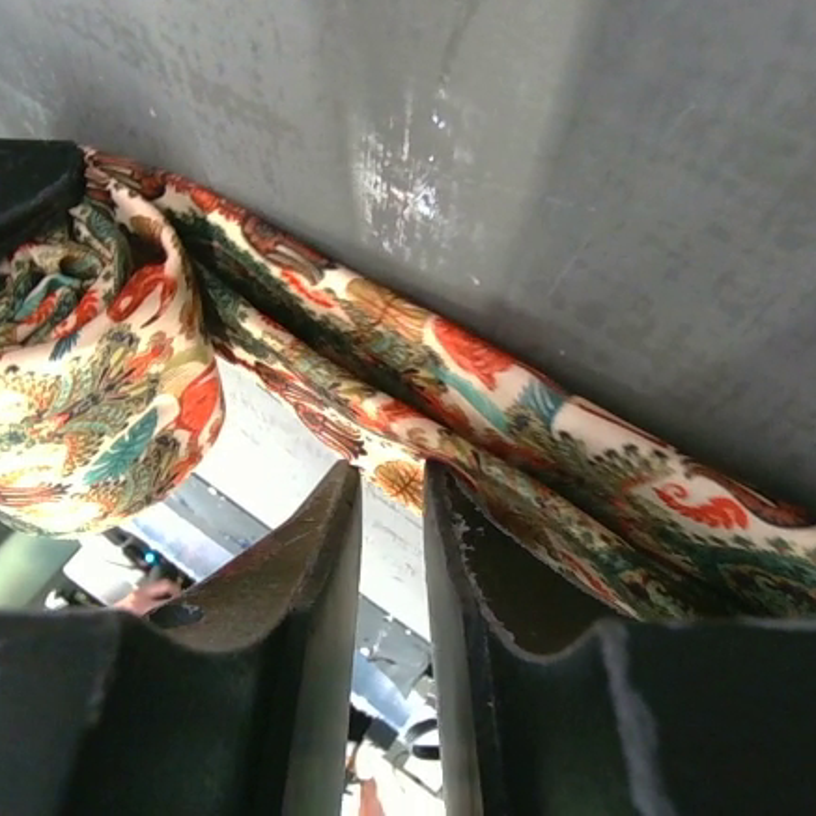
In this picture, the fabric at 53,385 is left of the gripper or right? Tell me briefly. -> Hmm, left.
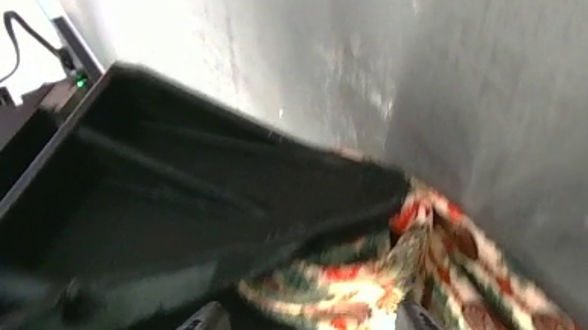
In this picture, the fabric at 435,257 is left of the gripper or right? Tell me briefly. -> Hmm, right.
